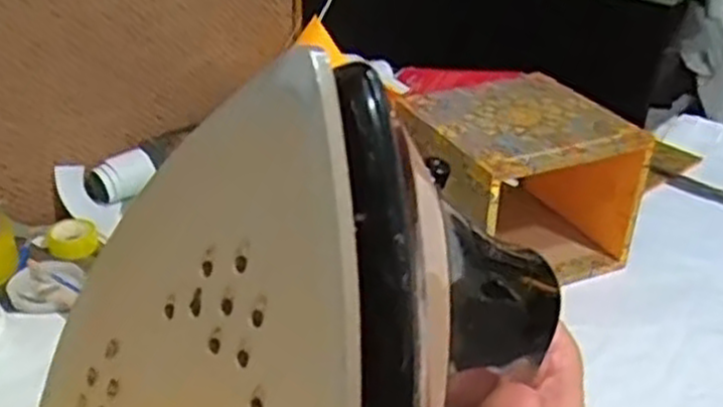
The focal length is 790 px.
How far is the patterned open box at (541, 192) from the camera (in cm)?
79.1
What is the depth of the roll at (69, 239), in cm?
84.5
